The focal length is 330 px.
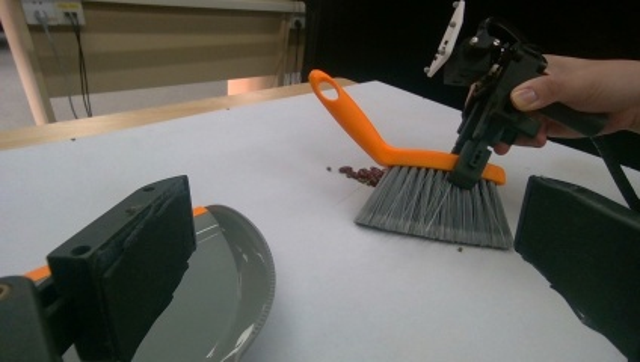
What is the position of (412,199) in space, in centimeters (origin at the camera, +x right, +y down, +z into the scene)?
(8.3, 1.7, 29.3)

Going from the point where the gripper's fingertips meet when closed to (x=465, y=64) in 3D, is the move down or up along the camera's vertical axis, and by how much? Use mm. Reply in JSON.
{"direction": "up", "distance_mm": 107}

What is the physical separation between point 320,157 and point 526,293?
247mm

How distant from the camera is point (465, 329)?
0.715ft

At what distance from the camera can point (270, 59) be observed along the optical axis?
6.012 feet

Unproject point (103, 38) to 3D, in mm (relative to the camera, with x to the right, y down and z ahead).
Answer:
(-850, -561, 1275)

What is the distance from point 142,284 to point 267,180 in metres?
0.278

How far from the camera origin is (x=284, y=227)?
0.932 feet

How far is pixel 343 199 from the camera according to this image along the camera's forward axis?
0.330 metres

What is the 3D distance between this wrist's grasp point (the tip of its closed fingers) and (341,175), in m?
0.260

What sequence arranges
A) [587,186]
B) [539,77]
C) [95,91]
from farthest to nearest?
[95,91], [587,186], [539,77]

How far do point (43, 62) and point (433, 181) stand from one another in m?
1.498

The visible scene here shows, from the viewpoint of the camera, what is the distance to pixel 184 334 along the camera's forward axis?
18.9cm

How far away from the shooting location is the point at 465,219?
289 millimetres

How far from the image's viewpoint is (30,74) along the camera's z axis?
120.0cm

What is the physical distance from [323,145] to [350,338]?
27.1 centimetres

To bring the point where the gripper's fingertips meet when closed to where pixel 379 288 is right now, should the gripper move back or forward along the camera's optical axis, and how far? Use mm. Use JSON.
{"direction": "forward", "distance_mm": 128}

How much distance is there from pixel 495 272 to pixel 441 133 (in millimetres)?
306

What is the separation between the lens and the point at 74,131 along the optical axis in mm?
399

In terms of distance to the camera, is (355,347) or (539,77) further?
(539,77)

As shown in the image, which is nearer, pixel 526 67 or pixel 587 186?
pixel 526 67

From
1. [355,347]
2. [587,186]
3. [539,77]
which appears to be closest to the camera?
[355,347]

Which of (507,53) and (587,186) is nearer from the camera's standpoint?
(507,53)

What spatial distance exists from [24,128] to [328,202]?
37.7 cm

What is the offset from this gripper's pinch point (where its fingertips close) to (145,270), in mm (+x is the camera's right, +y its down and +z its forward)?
(-46, 16, -45)

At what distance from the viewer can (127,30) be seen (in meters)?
1.320

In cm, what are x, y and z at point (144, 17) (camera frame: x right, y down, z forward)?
(-72.2, -67.4, 133.6)
